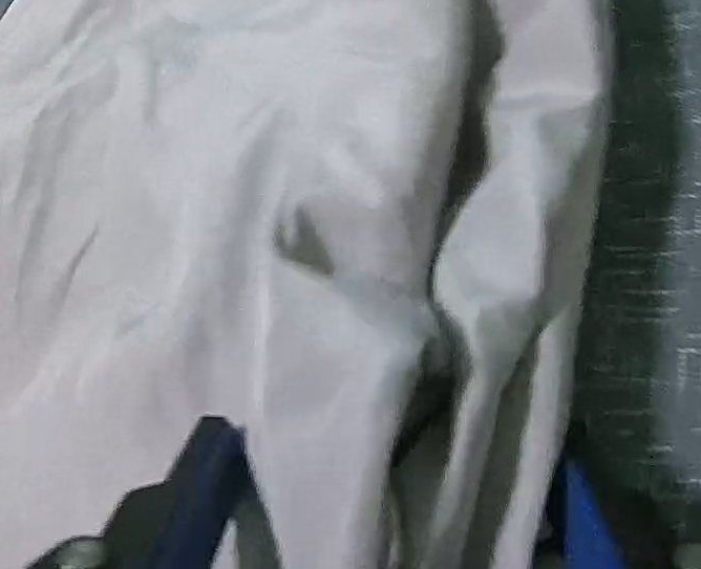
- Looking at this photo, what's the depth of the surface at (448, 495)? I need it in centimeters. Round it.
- 10 cm
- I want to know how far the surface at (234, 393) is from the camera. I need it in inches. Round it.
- 5 in
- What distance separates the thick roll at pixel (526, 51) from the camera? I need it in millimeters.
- 132 mm
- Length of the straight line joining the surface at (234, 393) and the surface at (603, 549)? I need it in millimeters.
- 73 mm
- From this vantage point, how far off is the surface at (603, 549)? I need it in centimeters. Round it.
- 8 cm
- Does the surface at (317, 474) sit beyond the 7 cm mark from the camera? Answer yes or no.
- yes
